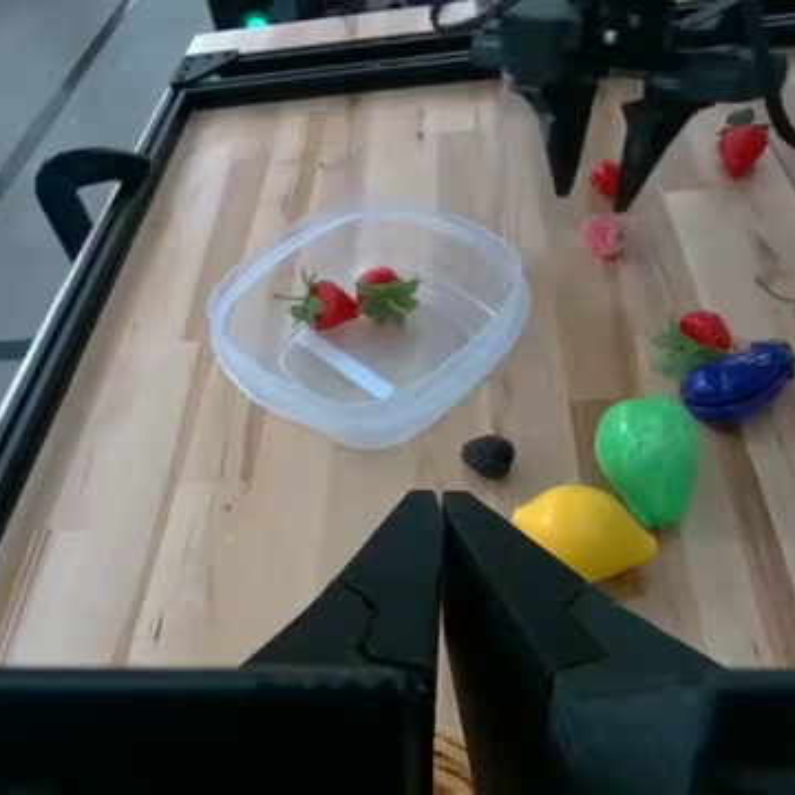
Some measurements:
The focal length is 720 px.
Operator: To bring the green fruit at (648, 433) toward the black berry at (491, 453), should the gripper drag it leftward in the image?
Robot: yes
Operator: Poking the green fruit at (648, 433) so it drifts away from the black berry: right or left side, as the camera sees it?
Robot: left
